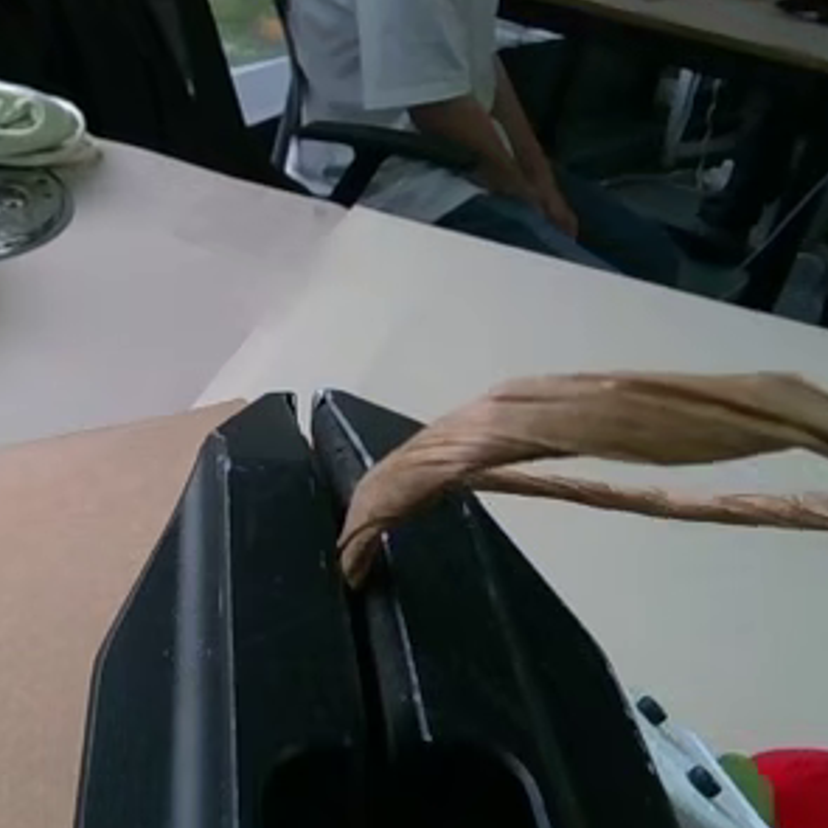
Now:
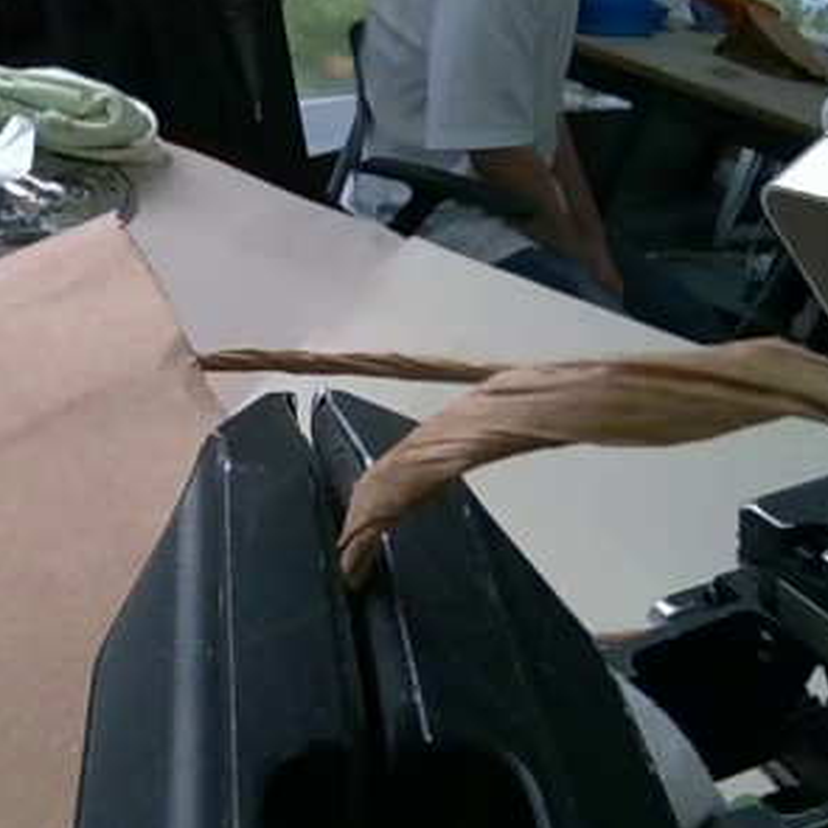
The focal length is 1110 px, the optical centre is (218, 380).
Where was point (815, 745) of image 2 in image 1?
moved
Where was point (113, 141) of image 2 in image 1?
[41, 145]
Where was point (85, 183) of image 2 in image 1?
[17, 192]
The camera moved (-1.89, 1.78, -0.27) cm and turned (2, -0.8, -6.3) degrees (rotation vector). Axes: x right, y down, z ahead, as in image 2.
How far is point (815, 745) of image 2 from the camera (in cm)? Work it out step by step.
In image 1: it moved, so can't triangulate
Depth ≈ 13.3 cm
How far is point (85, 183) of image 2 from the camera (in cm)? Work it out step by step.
In image 1: (17, 192)
Lens distortion: small
Without the rotation = (17, 192) rotated by (-2, 0.8, 6.3) degrees = (54, 212)
Disparity in x = 54 - 85 = -31 px
Pixels from centre = 54 - 218 = -164 px
Depth = (focal length × move right - pixels from centre × move ahead) / disparity = (1110 × (-1.89) - (-164) × (-0.27)) / (-31) = (-2097.9 - 44.28) / (-31) = -2142.18 / (-31) = 69.1 cm
